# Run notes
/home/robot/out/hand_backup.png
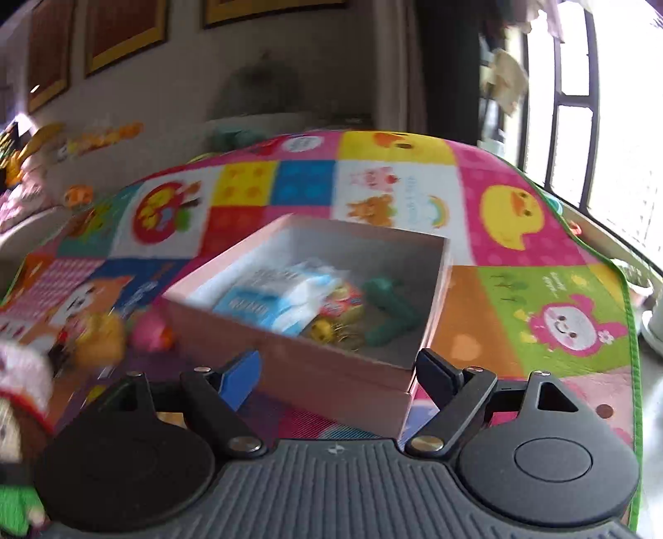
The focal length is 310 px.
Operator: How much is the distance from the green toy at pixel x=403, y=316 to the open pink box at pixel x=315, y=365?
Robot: 13.5 centimeters.
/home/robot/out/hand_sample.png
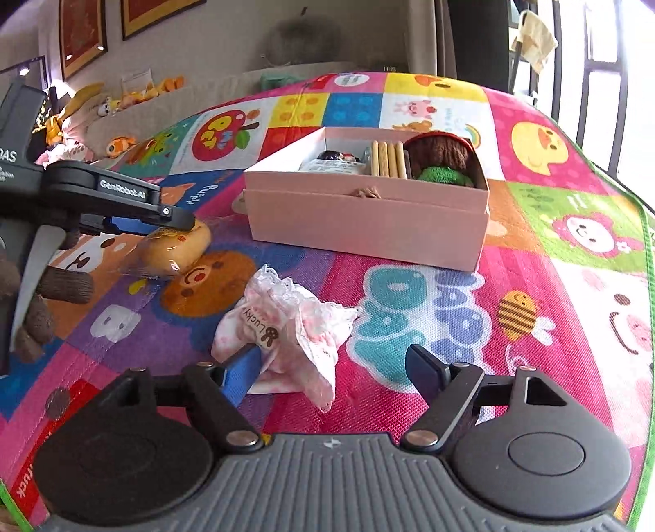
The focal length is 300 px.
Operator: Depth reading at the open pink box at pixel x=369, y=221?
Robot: 22.5 centimeters.
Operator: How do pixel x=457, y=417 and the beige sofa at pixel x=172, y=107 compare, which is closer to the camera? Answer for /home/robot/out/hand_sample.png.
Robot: Pixel x=457, y=417.
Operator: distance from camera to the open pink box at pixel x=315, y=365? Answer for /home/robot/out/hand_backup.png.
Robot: 15.1 centimeters.
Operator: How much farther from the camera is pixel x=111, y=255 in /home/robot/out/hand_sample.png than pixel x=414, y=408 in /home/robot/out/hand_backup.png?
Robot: 8.4 centimeters.
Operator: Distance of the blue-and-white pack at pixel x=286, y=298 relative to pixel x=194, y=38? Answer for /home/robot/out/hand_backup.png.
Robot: 155.8 centimeters.
